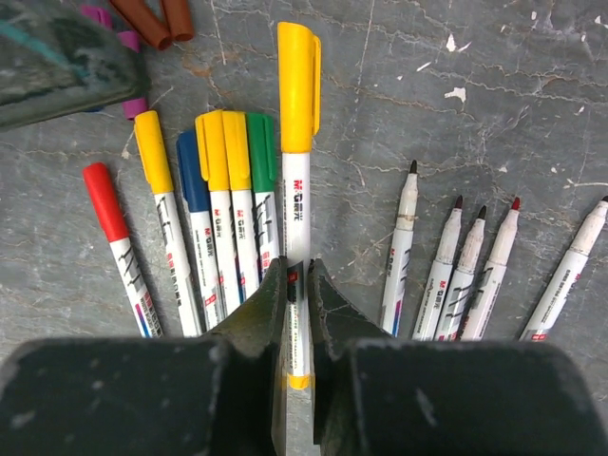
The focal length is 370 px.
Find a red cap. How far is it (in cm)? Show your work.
Position in the image: (98, 180)
Opposite edges: (92, 164), (117, 240)
Size in pixels = sqrt((117 - 92)^2 + (240 - 164)^2) = 80 px
Real size: about 4.1 cm
Distance from the camera = focal length * real size / size in pixels = 370 * 4.1 / 80 = 19.0 cm
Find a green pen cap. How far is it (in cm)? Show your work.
Position in the image: (260, 132)
Opposite edges: (258, 113), (266, 191)
Size in pixels = sqrt((266 - 258)^2 + (191 - 113)^2) = 78 px
Real size: about 3.9 cm
Distance from the camera = focal length * real size / size in pixels = 370 * 3.9 / 78 = 18.5 cm
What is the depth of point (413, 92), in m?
0.190
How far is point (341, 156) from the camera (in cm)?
19.5
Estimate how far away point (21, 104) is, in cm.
7.3
